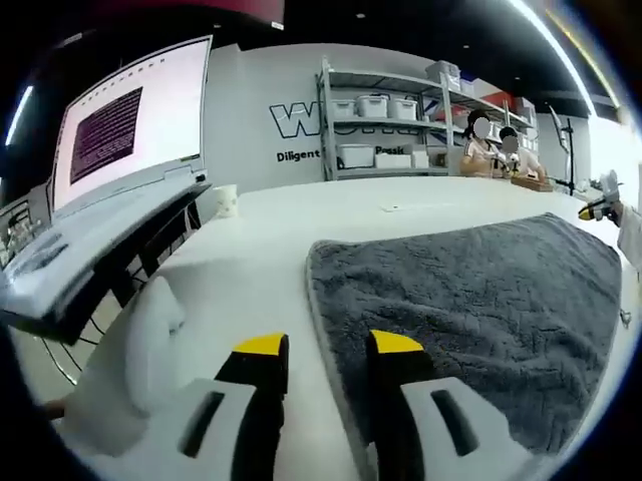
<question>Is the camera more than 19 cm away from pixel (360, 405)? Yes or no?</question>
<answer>no</answer>
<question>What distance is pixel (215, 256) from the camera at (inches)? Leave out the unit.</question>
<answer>12.0</answer>
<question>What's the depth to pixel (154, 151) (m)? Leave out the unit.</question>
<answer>0.183</answer>
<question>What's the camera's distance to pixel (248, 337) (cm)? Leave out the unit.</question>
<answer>15.1</answer>
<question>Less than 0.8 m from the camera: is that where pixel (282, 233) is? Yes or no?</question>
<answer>yes</answer>
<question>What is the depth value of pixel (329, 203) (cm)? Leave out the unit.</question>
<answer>55.0</answer>
